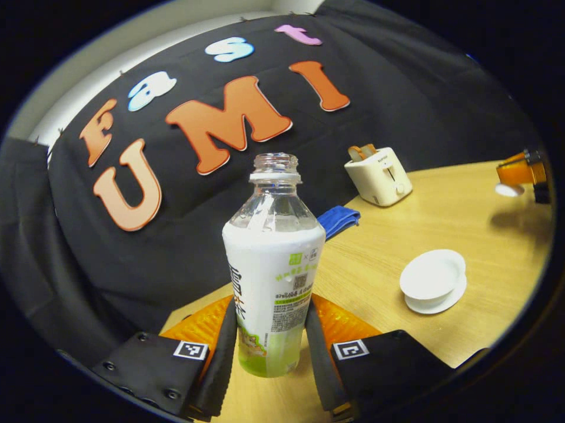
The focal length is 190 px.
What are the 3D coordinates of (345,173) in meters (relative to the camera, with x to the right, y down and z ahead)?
(0.262, -0.177, 0.732)

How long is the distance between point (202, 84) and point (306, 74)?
447 millimetres

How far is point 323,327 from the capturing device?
9.6cm

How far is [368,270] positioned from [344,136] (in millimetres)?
620

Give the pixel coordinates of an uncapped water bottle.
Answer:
(272,276)

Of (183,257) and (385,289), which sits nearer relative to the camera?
(385,289)

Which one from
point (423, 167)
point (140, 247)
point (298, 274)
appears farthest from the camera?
point (423, 167)

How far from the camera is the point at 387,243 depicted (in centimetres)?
37.5

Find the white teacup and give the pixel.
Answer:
[433,278]

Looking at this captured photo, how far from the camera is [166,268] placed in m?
0.626

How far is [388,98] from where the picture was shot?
667mm

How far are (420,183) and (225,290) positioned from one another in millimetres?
830

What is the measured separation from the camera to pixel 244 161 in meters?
0.636

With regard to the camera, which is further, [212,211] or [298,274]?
[212,211]

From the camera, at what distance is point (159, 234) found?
61.0cm

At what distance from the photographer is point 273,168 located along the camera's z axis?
11.0 cm

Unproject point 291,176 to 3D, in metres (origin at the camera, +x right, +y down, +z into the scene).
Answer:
(0.005, -0.024, 0.110)

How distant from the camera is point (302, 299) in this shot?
0.107 m

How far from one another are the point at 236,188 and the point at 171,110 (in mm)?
450
